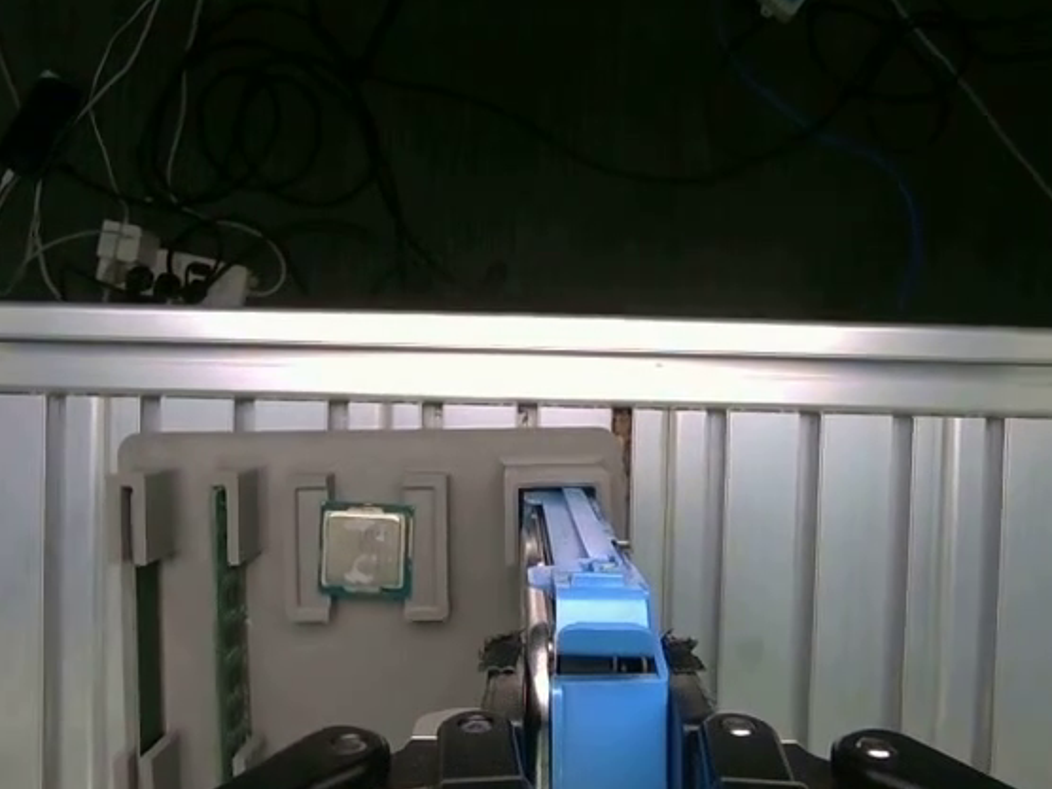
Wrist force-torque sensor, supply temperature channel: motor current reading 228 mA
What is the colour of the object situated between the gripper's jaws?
Light blue
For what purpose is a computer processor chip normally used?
It is normally used to execute instructions and perform calculations within a computer.
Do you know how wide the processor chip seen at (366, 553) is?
3.5 cm
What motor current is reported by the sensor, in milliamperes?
The reported motor current is 228 mA.
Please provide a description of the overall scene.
A robotic gripper is positioned over a ribbed metallic work surface, with a blue object between its jaws. A grey fixture on the surface holds a square processor chip and narrow green circuit boards. Beyond the edge of the surface lies a dark floor strewn with cables and a power strip.
